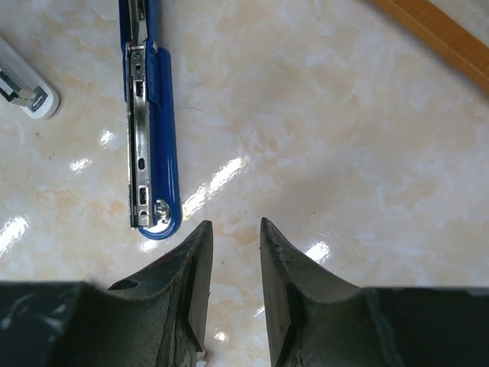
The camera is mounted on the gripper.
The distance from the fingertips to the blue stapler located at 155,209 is 10.2cm.
